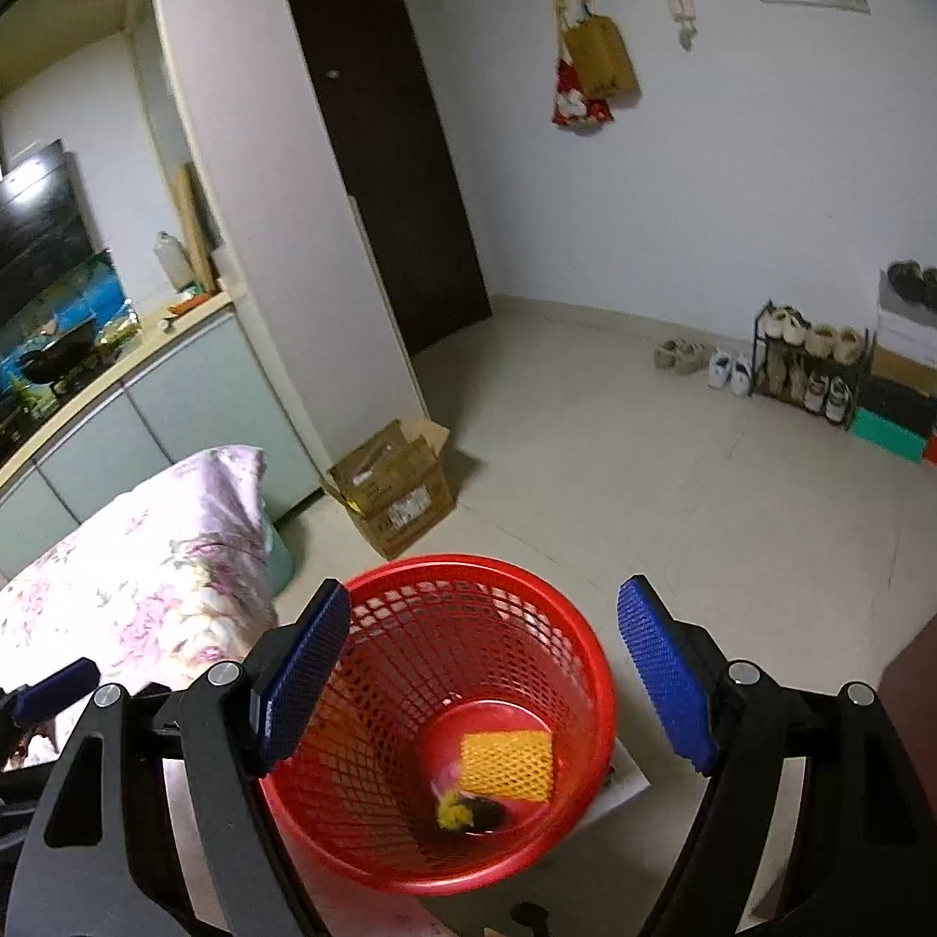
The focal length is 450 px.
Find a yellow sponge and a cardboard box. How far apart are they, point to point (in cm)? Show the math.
Yellow sponge: pixel (498, 762), depth ~ 30.4 cm
Cardboard box: pixel (390, 483), depth ~ 110.4 cm
Offset across the image ~ 32.5 cm
Depth offset = 110.4 - 30.4 = 80.0 cm
Straight-line distance = sqrt(offset across the image**2 + depth offset**2) = sqrt(32.5**2 + 80.0**2) = 86.3 cm
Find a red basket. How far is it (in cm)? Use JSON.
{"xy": [458, 646], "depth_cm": 31.7}
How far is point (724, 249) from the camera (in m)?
1.314
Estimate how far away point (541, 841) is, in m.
0.140
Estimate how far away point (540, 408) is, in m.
1.580
